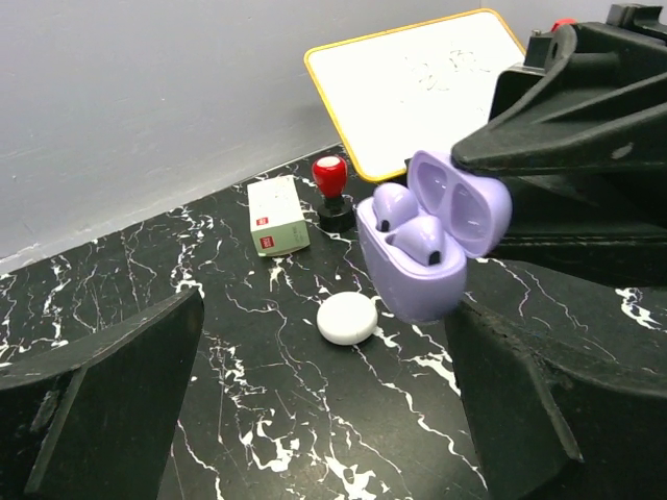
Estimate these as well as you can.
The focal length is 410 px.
Is my end effector aligned on the small lilac earbud at <394, 203> inside 1.1 inches? Write 1 for yes and 0 for no. 0
Is my end effector aligned on the lilac charging case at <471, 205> inside 2 inches? Write 1 for yes and 0 for no. 0
Figure out whether the white round puck at <348, 315> lies left or right of the hand. right
I need the approach-axis distance from the fingertips to the white round puck at <348, 315>. Spell it out. four inches
